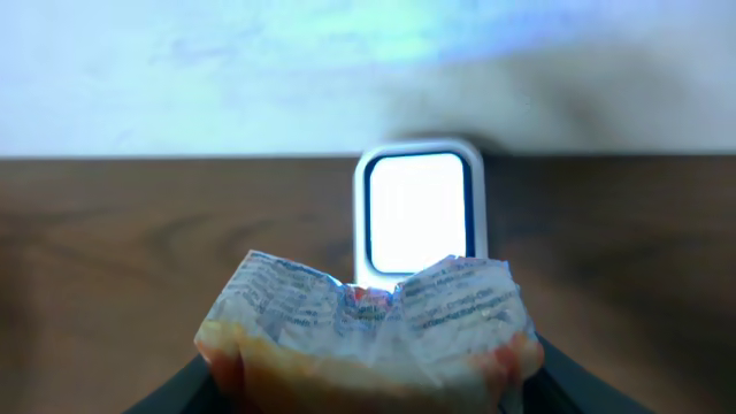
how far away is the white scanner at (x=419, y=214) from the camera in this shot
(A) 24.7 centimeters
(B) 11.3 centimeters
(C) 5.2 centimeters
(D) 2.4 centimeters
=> (A)
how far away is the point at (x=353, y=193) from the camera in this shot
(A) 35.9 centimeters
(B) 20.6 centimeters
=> (A)
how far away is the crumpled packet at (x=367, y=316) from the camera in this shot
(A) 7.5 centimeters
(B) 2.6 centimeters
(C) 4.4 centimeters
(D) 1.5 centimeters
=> (A)
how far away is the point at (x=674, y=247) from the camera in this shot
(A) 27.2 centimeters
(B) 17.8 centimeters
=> (A)
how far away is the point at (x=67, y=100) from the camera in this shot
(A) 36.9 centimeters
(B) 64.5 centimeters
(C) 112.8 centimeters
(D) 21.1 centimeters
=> (A)
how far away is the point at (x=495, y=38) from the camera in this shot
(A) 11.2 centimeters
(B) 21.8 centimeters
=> (B)
